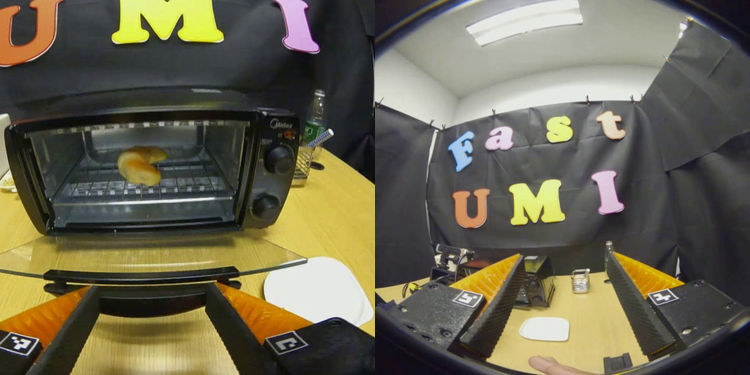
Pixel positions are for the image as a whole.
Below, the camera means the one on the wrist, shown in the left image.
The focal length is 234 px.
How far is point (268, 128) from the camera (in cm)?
22.3
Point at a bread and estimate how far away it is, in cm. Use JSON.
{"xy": [139, 165], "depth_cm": 32.2}
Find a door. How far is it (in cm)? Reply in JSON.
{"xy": [141, 259], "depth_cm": 28.8}
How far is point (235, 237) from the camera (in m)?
0.310
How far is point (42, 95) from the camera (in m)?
0.624
